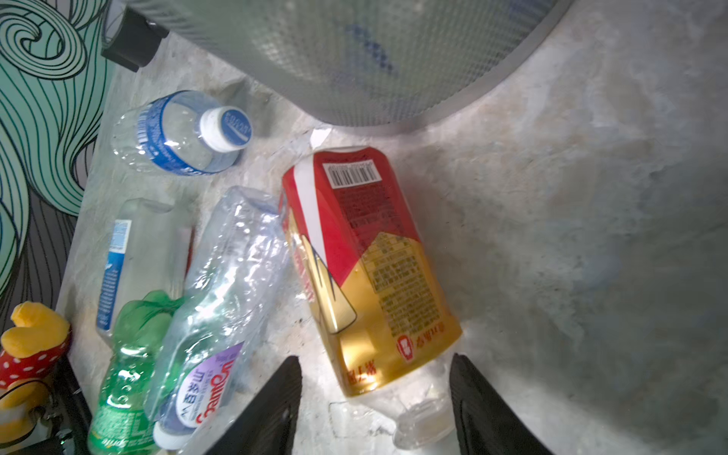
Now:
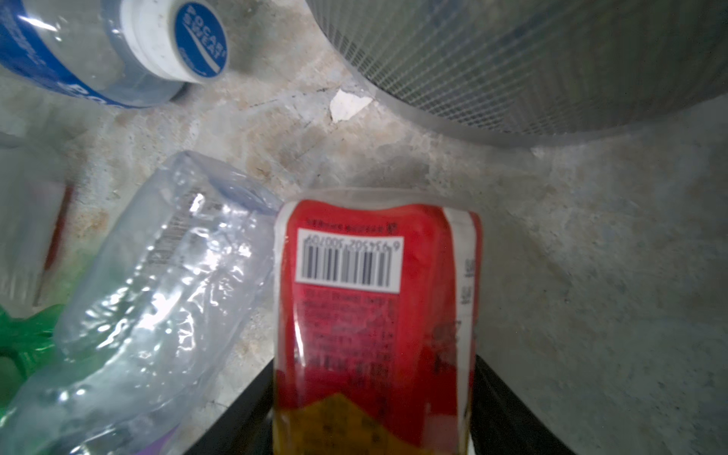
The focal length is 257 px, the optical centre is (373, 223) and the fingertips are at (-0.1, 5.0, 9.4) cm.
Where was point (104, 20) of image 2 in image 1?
[195, 133]
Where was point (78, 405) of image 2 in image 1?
[196, 318]
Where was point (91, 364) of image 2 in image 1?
[199, 297]
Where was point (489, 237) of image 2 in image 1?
[407, 195]
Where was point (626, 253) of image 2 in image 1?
[499, 180]
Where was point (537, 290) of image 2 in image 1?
[443, 223]
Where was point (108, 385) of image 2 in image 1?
[207, 307]
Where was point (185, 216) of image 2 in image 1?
[233, 217]
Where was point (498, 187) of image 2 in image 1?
[408, 160]
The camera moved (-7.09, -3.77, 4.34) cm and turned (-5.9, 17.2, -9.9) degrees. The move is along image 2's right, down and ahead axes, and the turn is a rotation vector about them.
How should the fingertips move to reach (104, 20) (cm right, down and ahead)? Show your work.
In image 1: (195, 133)
Lens distortion: small
Without the rotation = (195, 133) rotated by (5.9, -17.2, 9.9) degrees = (59, 16)
Shift in x = 59 - 104 = -45 px
Pixels from centre = 59 - 373 = -314 px
Depth = (focal length × move right - pixels from centre × move ahead) / shift = (257 × (-7.09) - (-314) × 4.34) / (-45) = (-1822.13 - (-1362.76)) / (-45) = -459.37 / (-45) = 10.2 cm
Right of the camera ≈ -10.8 cm
Down from the camera ≈ -7.6 cm
Offset = (right, down, depth) - fingertips = (-10.8, -7.6, 10.2) - (-0.1, 5.0, 9.4) = (-10.7, -12.6, 0.8) cm
Between the fingers? no
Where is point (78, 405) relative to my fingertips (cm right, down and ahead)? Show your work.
In image 1: (196, 318)
Lens distortion: small
Without the rotation = (196, 318) rotated by (5.9, -17.2, 9.9) degrees = (39, 266)
Shift in y = 266 - 405 = -139 px
Pixels from centre = 266 - 223 = 43 px
Depth = (focal length × move down - pixels from centre × move ahead) / shift = (257 × (-3.77) - 43 × 4.34) / (-139) = (-968.89 - 186.62) / (-139) = -1155.51 / (-139) = 8.3 cm
Right of the camera ≈ -9.5 cm
Down from the camera ≈ 5.5 cm
Offset = (right, down, depth) - fingertips = (-9.5, 5.5, 8.3) - (-0.1, 5.0, 9.4) = (-9.4, 0.5, -1.1) cm
Between the fingers? no
